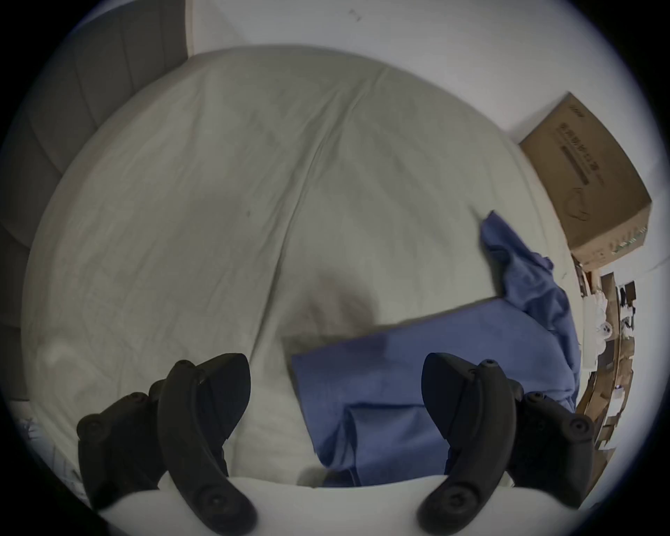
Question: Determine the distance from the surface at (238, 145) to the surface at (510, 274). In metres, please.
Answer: About 0.321 metres.

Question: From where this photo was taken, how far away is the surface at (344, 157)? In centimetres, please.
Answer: Close to 17.2 centimetres.

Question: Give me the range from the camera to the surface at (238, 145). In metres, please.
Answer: Close to 0.152 metres.

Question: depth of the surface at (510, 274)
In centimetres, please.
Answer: 17.1 centimetres from the camera.

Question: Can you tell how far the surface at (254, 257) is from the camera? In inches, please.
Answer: About 5.0 inches from the camera.

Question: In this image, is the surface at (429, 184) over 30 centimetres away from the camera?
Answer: Nope.

